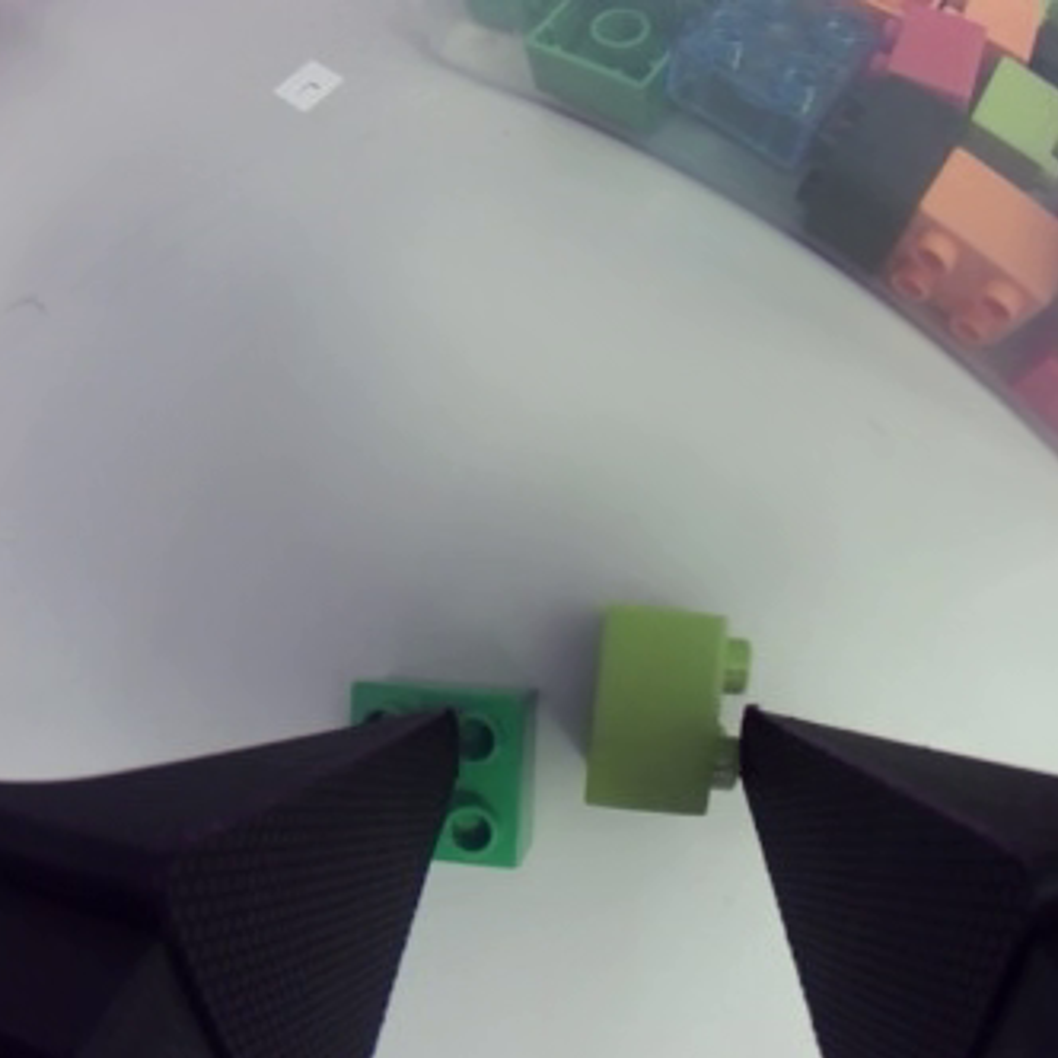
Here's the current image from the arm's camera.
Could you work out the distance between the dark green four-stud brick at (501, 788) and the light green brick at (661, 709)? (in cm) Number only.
3.1
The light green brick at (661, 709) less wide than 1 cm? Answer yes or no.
No.
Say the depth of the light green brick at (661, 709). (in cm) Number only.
11.2
